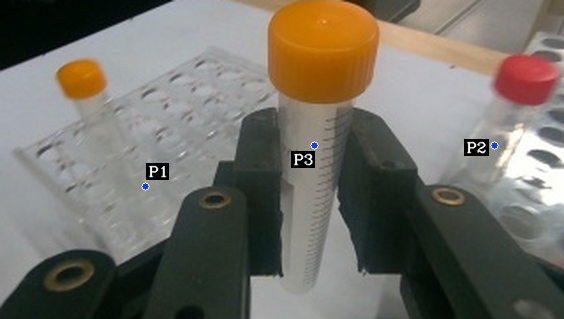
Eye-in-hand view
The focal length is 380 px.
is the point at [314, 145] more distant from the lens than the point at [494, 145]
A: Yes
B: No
B
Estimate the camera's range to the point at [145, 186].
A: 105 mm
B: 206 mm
B
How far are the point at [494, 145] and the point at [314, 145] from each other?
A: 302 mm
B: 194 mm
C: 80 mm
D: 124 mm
D
